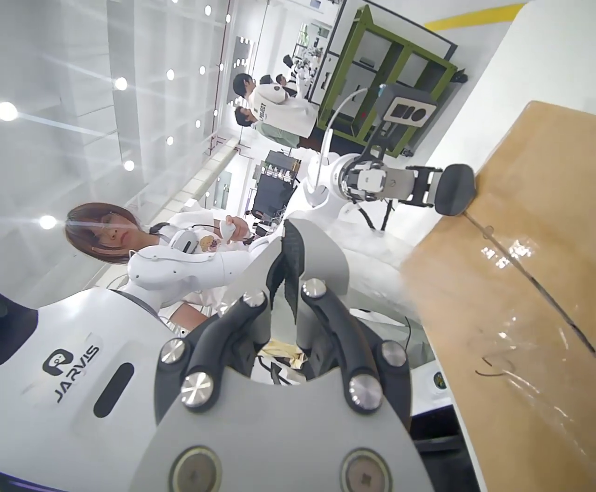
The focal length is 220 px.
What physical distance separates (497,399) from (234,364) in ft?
0.700

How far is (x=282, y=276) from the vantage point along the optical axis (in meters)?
0.113

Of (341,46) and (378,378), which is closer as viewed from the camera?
(378,378)

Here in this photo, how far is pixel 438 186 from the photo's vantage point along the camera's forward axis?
257 mm

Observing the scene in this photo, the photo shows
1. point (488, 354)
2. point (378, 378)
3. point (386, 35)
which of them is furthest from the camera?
point (386, 35)

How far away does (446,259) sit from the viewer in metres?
0.247

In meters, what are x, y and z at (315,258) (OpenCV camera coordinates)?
(0.011, 0.009, 0.099)

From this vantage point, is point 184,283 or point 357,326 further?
point 184,283

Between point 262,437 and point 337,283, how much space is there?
61 mm

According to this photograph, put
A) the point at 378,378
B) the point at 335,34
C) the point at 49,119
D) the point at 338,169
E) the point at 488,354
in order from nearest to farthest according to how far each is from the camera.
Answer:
1. the point at 378,378
2. the point at 488,354
3. the point at 338,169
4. the point at 335,34
5. the point at 49,119

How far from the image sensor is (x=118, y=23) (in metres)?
2.797

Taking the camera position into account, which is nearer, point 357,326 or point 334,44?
point 357,326

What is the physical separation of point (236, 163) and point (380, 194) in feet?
18.723

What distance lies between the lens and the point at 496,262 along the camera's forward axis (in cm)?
18.8

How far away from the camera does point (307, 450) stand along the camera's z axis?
0.047 meters

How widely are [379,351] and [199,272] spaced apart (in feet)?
1.644

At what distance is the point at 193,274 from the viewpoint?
0.503 m

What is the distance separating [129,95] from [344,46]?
3.788 m

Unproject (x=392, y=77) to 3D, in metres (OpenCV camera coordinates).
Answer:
(0.642, -1.004, 1.307)

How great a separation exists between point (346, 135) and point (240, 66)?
202.71 inches

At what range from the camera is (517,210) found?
178 millimetres

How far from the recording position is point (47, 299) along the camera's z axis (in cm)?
272.9

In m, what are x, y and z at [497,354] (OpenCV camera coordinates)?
(0.167, 0.092, 0.163)
